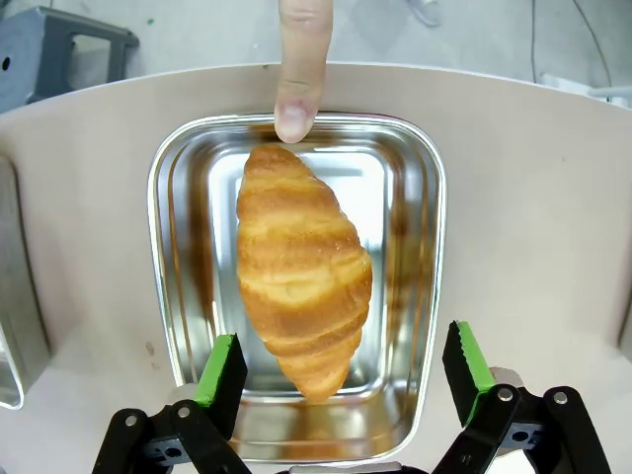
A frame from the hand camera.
From where the camera is, is the container at column 426, row 248 the more distant one compared to the point at column 458, row 19? Reply YES or NO.
Answer: NO
What distance is the point at column 17, row 217 from the camera at?
Answer: Around 18.9 cm
how much deeper in the frame is the point at column 50, row 384 than the point at column 478, row 410
Answer: Around 14.6 cm
Quick one: the point at column 427, row 373 nearer the lens than the point at column 474, row 158? Reply YES or NO.
Answer: YES
